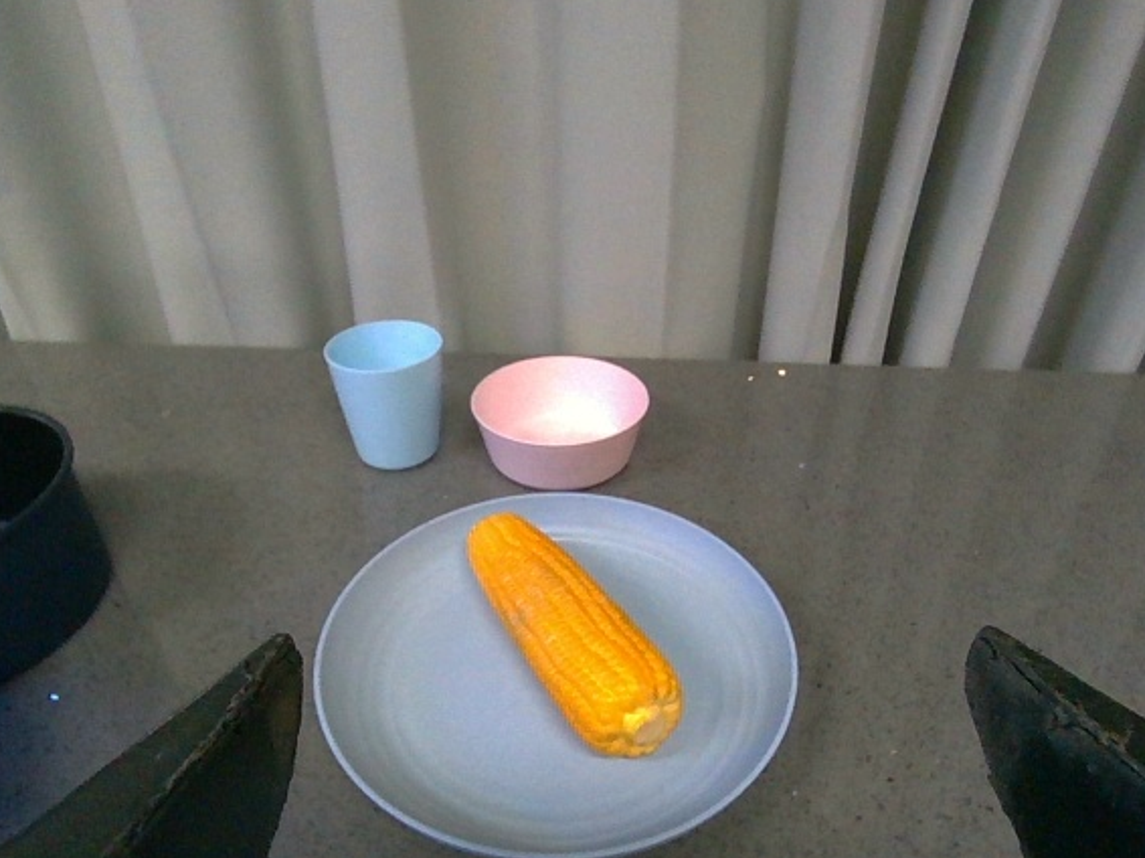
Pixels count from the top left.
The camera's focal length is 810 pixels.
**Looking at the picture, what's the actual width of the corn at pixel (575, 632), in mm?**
~48 mm

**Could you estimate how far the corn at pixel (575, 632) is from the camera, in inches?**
~14.1 in

